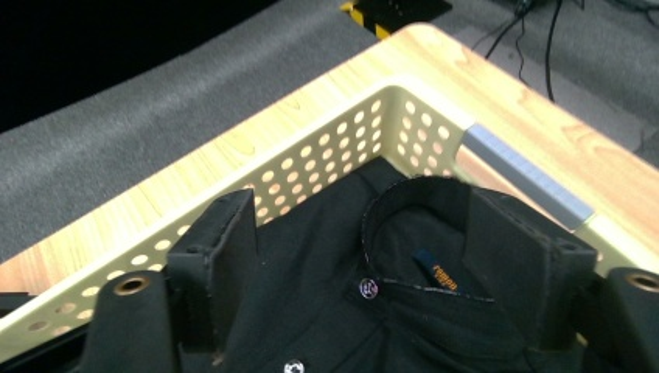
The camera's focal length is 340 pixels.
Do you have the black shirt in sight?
yes

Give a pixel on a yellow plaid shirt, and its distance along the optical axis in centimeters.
no yellow plaid shirt in view

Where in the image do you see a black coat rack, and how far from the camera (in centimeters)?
can't see any black coat rack

